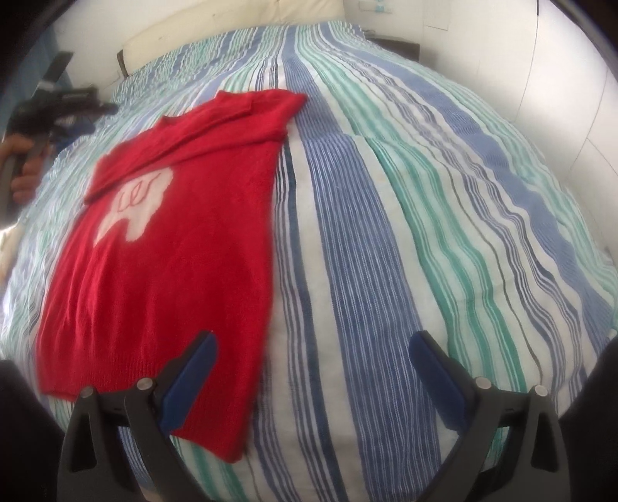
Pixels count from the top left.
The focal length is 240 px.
Report the depth value at the sweater @ (161, 271).
Answer:
15.7 cm
Is the surface at (438, 184) in front of the surface at (262, 167), as seen from the camera?
Answer:
Yes
Measure the straight-line distance from the bedspread @ (425, 213) to the sweater @ (161, 271).
Answer:
20.7 cm
Quick one: depth of the bedspread @ (425, 213)?
Answer:
16.4 cm
From the camera's point of view, is the surface at (126, 147) or the surface at (405, 309) farther away?
Answer:
The surface at (126, 147)
Work out how far the surface at (156, 388) is from the camera's viewpoint.
Answer:
6.1 cm
